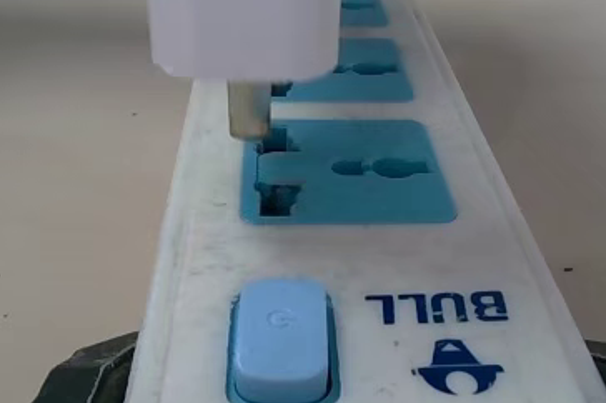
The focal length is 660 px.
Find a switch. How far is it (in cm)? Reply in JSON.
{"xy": [280, 340], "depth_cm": 7.1}
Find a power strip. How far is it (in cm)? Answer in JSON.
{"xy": [350, 305], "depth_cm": 7.8}
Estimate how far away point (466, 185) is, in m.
0.10
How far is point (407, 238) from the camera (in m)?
0.09
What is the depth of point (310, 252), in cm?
8.5
